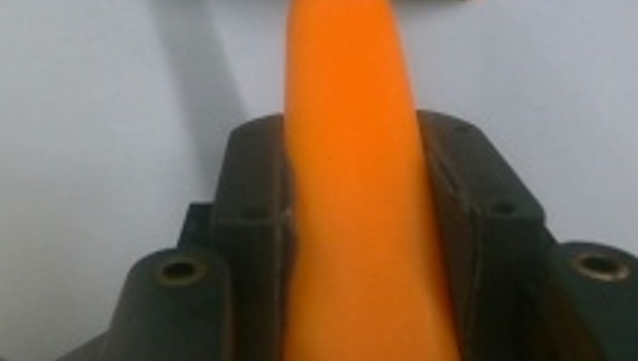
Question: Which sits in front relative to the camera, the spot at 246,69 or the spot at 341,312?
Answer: The spot at 341,312.

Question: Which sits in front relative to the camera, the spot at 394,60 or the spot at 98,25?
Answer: The spot at 394,60.

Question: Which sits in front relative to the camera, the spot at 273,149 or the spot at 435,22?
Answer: The spot at 273,149.

